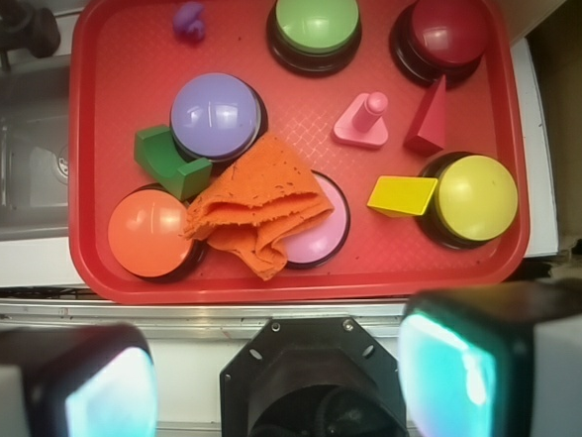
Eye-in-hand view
Estimate the distance between the camera and the spot at (172, 53). Use cm. Just the number.
30.8
Q: distance between the purple button at (216, 111) and the red tray at (98, 113) (cm)? Just the number.
13.2
What is the depth value of the purple button at (216, 111) (cm)? Just the number.
26.2
In this picture, how far from the camera is the dark green arch block at (167, 162) (cm)? Just the number.
27.4
In this picture, how far from the camera is the red tray at (98, 113) (cm)? Just the number.
30.1
What's the range from the camera to the green button at (317, 19) (cm)? Just the number.
27.8
